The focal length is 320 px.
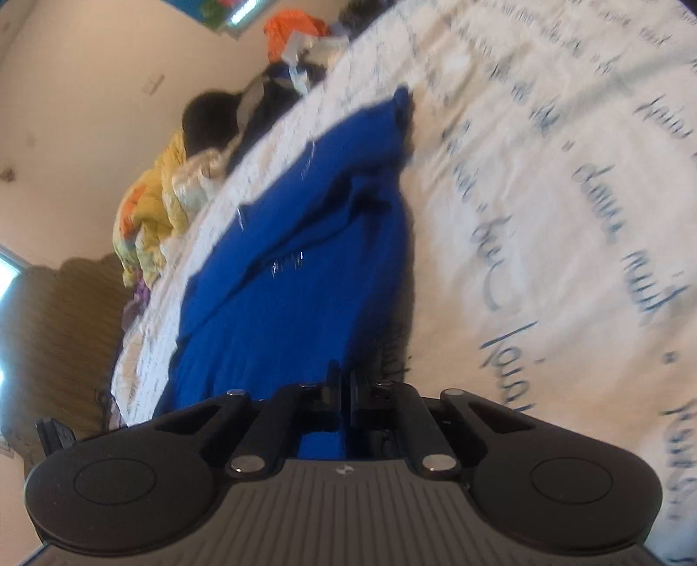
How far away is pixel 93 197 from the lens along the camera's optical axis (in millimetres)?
1828

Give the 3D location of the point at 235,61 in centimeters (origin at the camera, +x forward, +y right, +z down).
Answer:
(167.4, -74.5, -156.0)

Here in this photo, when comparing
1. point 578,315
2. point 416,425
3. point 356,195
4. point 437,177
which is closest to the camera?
point 416,425

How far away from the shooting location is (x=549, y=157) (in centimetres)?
13.4

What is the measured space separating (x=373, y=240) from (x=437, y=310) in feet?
0.237

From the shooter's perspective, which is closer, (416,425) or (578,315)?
(416,425)

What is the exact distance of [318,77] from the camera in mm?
669

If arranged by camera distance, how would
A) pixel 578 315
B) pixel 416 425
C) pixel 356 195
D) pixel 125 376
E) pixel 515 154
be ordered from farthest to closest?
pixel 125 376
pixel 356 195
pixel 515 154
pixel 578 315
pixel 416 425

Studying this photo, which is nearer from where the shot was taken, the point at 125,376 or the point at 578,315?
the point at 578,315

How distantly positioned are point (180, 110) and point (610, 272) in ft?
7.907

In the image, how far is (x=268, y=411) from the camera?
79 mm

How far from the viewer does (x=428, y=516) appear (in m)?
0.043

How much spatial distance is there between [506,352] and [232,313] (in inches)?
11.01

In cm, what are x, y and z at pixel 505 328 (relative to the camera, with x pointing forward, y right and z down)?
(12.4, 6.6, 1.4)

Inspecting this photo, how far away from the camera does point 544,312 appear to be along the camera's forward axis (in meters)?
0.113

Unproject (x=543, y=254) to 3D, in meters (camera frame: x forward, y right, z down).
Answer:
(0.122, 0.085, -0.018)

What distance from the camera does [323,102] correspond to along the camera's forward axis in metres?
0.483

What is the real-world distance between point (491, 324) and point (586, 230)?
60 millimetres

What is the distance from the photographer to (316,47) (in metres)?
0.641

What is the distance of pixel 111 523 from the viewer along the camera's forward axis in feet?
0.105

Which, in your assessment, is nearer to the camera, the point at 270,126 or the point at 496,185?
the point at 496,185

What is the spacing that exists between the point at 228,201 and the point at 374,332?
60.8 cm

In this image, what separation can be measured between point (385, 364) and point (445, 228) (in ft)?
0.265
